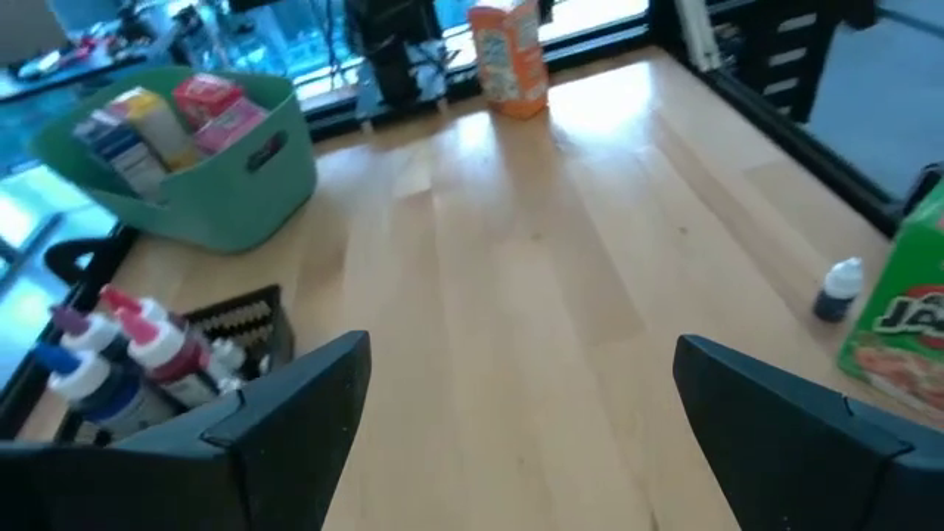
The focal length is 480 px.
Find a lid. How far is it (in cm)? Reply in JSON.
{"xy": [155, 345], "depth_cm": 29.5}
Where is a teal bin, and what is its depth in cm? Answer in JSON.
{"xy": [227, 201], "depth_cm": 46.3}
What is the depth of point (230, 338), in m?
0.39
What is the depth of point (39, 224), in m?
2.66
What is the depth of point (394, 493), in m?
0.29
